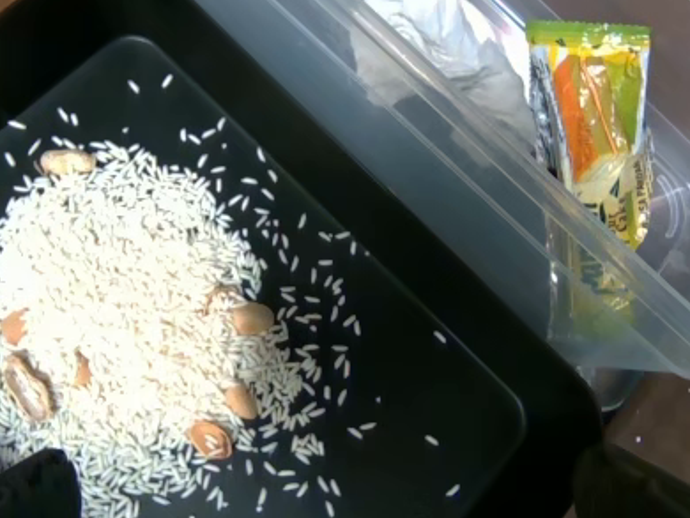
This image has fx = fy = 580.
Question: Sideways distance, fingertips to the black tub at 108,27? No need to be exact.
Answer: Left: 9 centimeters

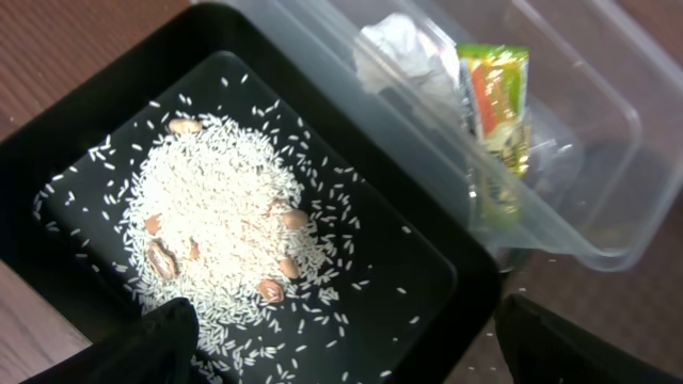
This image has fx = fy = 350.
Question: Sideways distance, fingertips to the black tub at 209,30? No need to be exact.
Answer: Left: 9 centimeters

